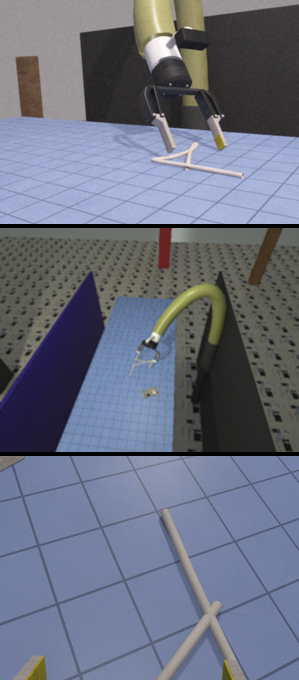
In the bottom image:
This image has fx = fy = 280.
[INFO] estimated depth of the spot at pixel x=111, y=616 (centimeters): 16.9
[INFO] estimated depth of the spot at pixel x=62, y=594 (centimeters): 17.2
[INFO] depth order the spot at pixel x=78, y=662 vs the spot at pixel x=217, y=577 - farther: spot at pixel x=217, y=577
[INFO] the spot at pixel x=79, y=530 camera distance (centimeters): 19.3
